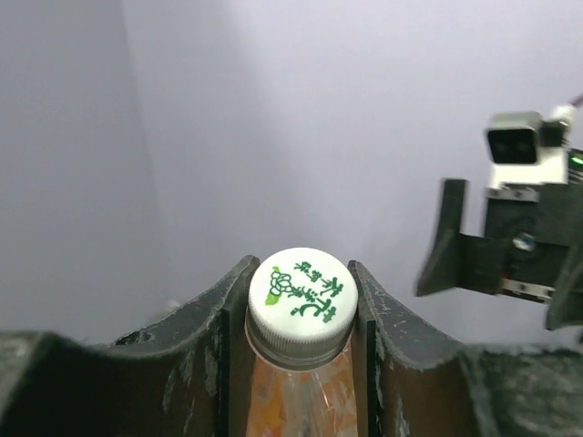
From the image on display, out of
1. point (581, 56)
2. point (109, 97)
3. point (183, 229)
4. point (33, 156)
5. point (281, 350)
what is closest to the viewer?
point (281, 350)

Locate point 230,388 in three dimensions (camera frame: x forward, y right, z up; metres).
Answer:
(0.094, -0.014, -0.040)

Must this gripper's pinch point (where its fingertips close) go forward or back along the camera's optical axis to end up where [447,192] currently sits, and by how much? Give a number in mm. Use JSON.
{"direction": "forward", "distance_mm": 203}

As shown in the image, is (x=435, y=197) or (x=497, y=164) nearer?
(x=497, y=164)

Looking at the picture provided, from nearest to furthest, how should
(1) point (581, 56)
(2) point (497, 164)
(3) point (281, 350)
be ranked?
(3) point (281, 350), (2) point (497, 164), (1) point (581, 56)

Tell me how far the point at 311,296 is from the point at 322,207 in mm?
707

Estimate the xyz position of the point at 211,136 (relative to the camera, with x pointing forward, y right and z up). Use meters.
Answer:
(0.842, -0.165, 0.173)

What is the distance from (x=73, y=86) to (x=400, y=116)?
0.586 metres

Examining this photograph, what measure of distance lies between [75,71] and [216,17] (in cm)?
27.0

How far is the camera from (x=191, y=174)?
90.2 centimetres

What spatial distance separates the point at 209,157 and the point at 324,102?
0.946 ft

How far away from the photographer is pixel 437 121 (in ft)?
2.165

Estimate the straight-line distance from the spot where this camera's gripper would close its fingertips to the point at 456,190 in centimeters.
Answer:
25.0

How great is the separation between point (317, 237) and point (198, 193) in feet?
0.966

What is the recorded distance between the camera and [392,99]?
67.5cm

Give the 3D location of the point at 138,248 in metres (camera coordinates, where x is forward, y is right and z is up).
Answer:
(0.937, -0.350, -0.071)

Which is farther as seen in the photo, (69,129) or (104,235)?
(104,235)

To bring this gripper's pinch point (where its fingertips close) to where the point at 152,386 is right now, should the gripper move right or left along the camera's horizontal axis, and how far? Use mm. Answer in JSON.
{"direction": "left", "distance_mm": 24}

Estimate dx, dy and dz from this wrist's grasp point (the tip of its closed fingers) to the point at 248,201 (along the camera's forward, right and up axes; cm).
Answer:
(72.4, -9.9, 5.5)

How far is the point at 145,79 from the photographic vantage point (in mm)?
848

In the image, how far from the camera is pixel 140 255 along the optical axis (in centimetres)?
94.4

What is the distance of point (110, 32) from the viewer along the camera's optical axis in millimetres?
786

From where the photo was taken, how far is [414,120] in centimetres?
67.4

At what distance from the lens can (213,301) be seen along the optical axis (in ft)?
0.329

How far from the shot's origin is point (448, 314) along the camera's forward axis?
79.5 centimetres

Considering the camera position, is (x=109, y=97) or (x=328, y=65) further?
(x=109, y=97)

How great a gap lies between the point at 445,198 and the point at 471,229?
408 millimetres
